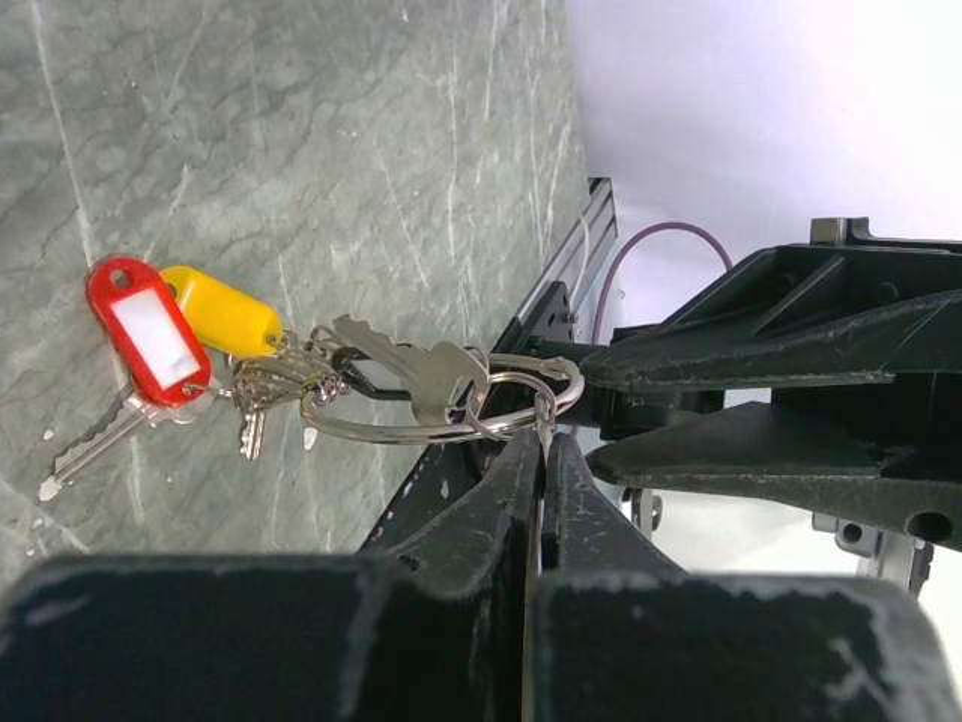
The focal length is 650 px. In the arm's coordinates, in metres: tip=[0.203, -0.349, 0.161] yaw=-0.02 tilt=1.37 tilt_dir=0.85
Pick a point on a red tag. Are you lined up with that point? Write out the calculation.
Red tag: pixel (151, 331)
Spot straight below the gripper: (90, 412)
Gap right in the image ≈ 0.010 m
Gap up in the image ≈ 0.024 m
Image right, in the arm's axes = (cos(yaw), sin(yaw)) = (cos(-0.02), sin(-0.02)) = (1.000, -0.020)
Image up, in the arm's axes = (-sin(yaw), cos(yaw)) = (0.020, 1.000)
Move = gap right * image right + gap up * image up = 0.010 * (1.000, -0.020) + 0.024 * (0.020, 1.000) = (0.010, 0.024) m
Goal = tip + move = (0.203, -0.349) + (0.010, 0.024) = (0.213, -0.325) m
Length of the move = sqrt(0.010^2 + 0.024^2) = 0.026 m
Lined up (within 0.02 m)? 0.026 >= 0.02, so no
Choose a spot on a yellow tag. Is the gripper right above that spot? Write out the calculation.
Yellow tag: pixel (226, 312)
Spot straight below the gripper: (90, 412)
Gap right in the image ≈ 0.033 m
Gap up in the image ≈ 0.031 m
Image right, in the arm's axes = (cos(yaw), sin(yaw)) = (cos(-0.02), sin(-0.02)) = (1.000, -0.020)
Image up, in the arm's axes = (-sin(yaw), cos(yaw)) = (0.020, 1.000)
Move = gap right * image right + gap up * image up = 0.033 * (1.000, -0.020) + 0.031 * (0.020, 1.000) = (0.034, 0.030) m
Goal = tip + move = (0.203, -0.349) + (0.034, 0.030) = (0.237, -0.319) m
Length of the move = sqrt(0.034^2 + 0.030^2) = 0.045 m
Lined up (within 0.02 m)? 0.045 >= 0.02, so no
